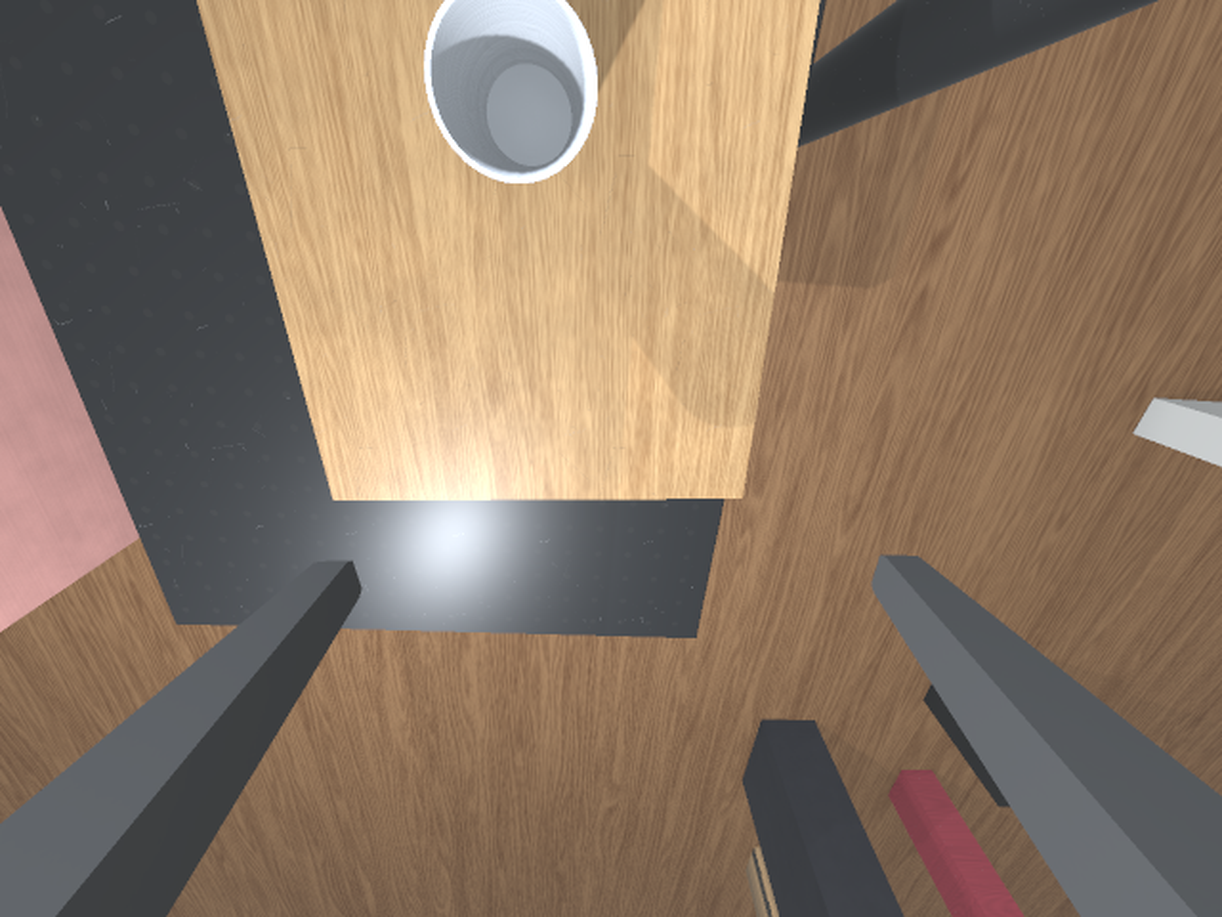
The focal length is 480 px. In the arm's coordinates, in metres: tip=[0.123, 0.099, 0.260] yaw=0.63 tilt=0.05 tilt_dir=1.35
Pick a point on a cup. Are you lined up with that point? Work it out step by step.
Cup: pixel (512, 85)
Where the gripper would land: (598, 324)
Gap right in the picture ≈ -0.049 m
Gap up in the picture ≈ 0.146 m
Picture right, in the arm's axes = (cos(yaw), sin(yaw)) = (cos(0.63), sin(0.63)) = (0.808, 0.589)
Picture up, in the arm's axes = (-sin(yaw), cos(yaw)) = (-0.589, 0.808)
Move = gap right × picture right + gap up × picture up = -0.049 × (0.808, 0.589) + 0.146 × (-0.589, 0.808) = (-0.126, 0.089) m
New position = tip + move = (0.123, 0.099) + (-0.126, 0.089) = (-0.003, 0.188) m
Length of the move = √((-0.126)² + 0.089²) = 0.154 m
Lined up (within 0.02 m)? 0.154 ≥ 0.02, so no
